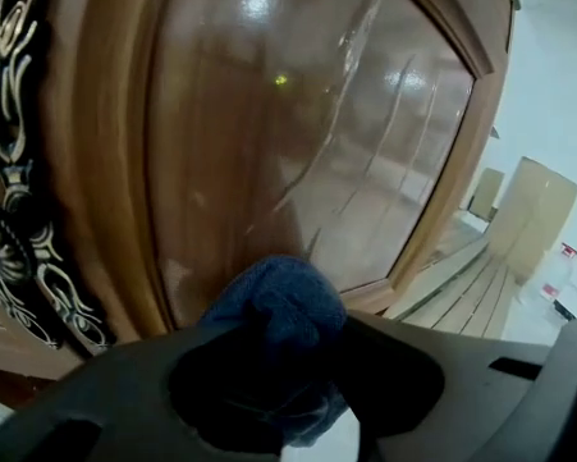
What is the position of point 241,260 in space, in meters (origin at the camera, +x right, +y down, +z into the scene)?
(-0.024, 0.015, 0.099)

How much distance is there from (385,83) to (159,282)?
0.140 meters

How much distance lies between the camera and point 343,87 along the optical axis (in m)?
0.058

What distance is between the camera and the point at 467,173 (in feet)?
0.388

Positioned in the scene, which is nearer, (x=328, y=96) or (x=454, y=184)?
(x=328, y=96)

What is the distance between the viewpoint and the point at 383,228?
119 mm

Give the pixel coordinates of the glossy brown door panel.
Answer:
[276, 106]

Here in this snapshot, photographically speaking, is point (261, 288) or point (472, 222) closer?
point (261, 288)

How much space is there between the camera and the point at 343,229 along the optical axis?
102 mm

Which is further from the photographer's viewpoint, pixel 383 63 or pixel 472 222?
pixel 472 222

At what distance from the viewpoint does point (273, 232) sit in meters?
0.086

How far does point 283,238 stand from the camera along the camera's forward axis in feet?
0.290

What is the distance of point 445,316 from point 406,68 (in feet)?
2.684

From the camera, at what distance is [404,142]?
84mm

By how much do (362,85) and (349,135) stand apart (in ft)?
0.067

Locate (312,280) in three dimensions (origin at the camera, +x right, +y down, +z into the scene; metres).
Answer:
(0.011, 0.023, 0.087)

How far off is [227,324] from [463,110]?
0.629 feet

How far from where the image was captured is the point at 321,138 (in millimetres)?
67
